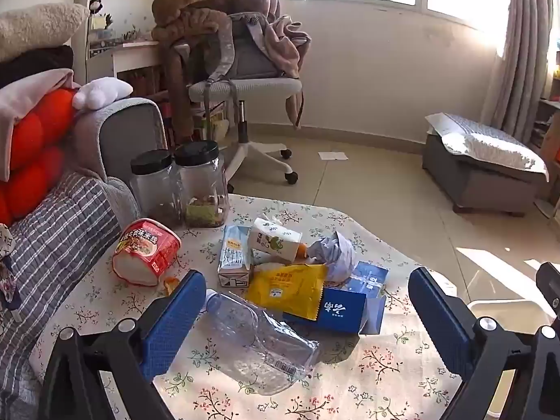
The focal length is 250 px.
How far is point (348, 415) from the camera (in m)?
0.208
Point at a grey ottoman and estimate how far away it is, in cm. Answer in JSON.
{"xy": [483, 165], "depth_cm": 93.1}
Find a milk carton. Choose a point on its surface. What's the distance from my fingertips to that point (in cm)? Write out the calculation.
Where the fingertips would meet: at (306, 268), depth ≈ 13.1 cm
Milk carton: at (234, 257), depth ≈ 39.9 cm
Ahead = object depth − fingertip depth = 39.9 − 13.1 = 26.8 cm
Right of the fingertips ≈ -12.1 cm
Down from the fingertips ≈ 5.6 cm
Distance = √(ahead² + right² + down²) = √(26.8² + (-12.1)² + 5.6²) = 29.9 cm
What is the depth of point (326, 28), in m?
1.423
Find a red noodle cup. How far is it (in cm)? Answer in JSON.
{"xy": [145, 251], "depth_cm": 32.9}
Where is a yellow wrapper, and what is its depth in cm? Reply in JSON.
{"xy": [288, 287], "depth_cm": 32.0}
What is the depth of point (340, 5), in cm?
131.2
